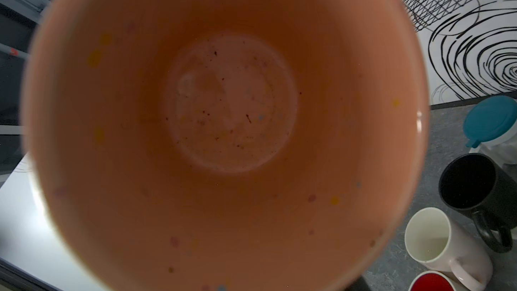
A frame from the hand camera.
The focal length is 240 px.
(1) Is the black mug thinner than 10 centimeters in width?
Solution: Yes.
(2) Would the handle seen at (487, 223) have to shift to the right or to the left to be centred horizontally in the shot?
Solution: Left.
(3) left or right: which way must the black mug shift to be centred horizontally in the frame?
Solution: Left.
